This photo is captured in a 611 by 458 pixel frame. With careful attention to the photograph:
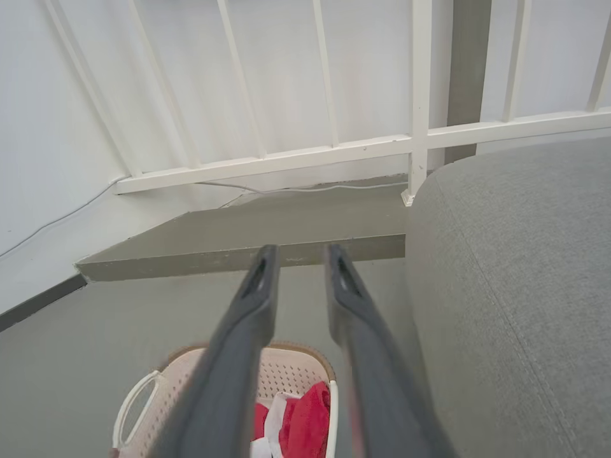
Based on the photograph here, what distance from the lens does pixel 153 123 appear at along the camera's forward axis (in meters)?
0.91

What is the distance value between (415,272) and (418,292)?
36 millimetres

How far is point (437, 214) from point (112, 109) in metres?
0.84

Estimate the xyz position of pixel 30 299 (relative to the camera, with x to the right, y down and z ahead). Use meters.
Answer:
(-0.795, 0.206, 0.848)

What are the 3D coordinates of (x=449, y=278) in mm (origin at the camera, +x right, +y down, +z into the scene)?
(155, 53, 343)

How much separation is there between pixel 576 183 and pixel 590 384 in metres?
0.23

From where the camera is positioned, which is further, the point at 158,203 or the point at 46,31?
the point at 158,203

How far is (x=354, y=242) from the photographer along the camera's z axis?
78.4 cm

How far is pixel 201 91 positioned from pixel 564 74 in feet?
3.26

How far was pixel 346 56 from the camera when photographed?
0.91 m

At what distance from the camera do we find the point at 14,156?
723 mm

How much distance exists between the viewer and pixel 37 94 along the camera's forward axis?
0.71m

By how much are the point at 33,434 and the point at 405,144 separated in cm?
100.1

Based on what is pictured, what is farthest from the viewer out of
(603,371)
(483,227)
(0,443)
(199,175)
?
(199,175)

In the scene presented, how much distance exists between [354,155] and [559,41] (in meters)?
0.56

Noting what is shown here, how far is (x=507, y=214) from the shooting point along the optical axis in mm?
337

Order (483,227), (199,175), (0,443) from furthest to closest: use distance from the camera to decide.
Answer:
(199,175), (0,443), (483,227)

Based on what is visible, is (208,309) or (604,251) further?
(208,309)

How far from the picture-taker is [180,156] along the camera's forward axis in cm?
99.2

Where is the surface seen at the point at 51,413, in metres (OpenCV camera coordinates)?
(-0.508, 0.371, 0.586)

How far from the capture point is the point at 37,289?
0.86 metres

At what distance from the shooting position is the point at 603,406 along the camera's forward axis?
0.18 m

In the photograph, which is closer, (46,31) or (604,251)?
(604,251)
